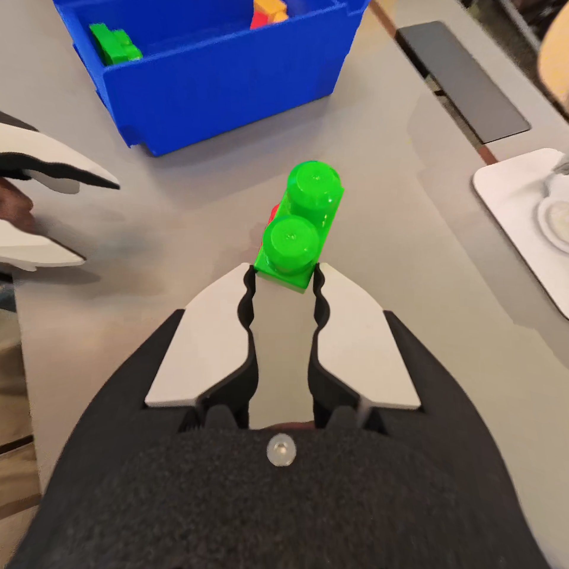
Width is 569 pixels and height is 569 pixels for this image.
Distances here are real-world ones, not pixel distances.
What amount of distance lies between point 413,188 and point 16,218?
415 mm

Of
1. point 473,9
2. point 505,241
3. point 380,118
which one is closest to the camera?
point 505,241

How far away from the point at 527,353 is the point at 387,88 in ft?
1.312

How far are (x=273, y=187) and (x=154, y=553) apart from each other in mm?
304

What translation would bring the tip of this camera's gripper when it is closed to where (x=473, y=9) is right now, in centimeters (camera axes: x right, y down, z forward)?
(143.9, -208.2, 167.1)

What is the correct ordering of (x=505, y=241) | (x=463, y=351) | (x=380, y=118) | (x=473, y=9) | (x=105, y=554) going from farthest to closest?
(x=473, y=9) > (x=380, y=118) > (x=505, y=241) > (x=463, y=351) > (x=105, y=554)

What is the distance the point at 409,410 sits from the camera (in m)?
0.061

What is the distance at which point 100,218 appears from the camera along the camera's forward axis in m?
0.263

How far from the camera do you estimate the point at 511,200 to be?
0.314 metres

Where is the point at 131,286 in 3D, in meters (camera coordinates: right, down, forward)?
(-0.157, 0.002, 0.245)

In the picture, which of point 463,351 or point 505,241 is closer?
point 463,351

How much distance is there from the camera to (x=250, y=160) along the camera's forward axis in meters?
0.303

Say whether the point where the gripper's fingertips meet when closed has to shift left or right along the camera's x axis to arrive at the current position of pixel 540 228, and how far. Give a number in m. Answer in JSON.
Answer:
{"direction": "right", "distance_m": 0.325}

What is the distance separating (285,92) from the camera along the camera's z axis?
300mm

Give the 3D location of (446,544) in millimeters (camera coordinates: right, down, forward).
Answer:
(26, 42, 38)

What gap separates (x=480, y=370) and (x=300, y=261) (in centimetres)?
26.3

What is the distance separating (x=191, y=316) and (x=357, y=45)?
0.517 m

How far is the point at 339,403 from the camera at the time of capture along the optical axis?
0.225 ft

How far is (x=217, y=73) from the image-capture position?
0.237 metres

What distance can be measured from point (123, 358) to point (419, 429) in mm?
253

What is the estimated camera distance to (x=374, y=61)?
0.376 m

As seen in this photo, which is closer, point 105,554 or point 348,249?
point 105,554

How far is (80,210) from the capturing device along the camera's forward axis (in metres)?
0.264

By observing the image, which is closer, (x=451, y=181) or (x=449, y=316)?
(x=449, y=316)

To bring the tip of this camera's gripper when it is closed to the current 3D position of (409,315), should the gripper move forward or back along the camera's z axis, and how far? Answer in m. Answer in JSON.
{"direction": "forward", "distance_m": 0.118}

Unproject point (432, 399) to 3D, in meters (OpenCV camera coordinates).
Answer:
(0.039, 0.030, 0.063)

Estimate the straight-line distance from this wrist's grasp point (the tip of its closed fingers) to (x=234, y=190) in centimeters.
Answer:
18.8
